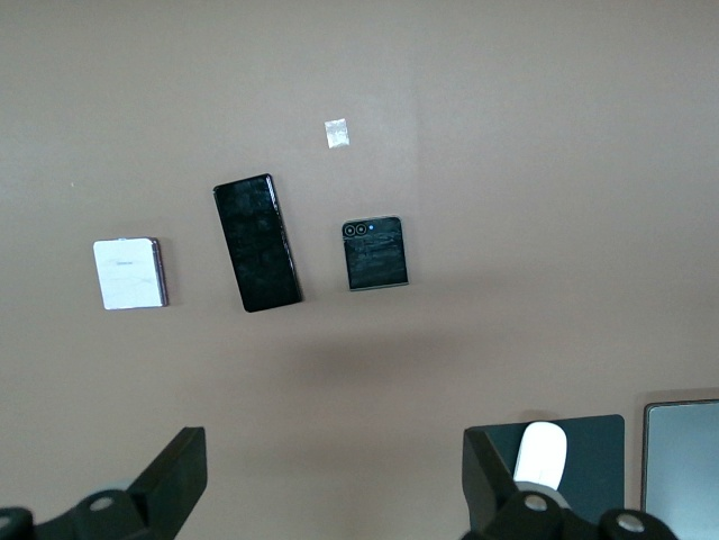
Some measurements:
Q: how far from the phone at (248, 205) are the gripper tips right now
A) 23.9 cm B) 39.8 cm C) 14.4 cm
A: B
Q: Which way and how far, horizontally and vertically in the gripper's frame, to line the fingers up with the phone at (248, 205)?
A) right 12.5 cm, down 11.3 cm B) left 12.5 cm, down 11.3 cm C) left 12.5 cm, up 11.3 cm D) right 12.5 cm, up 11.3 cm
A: C
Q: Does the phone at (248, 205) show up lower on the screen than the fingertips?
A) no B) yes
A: A
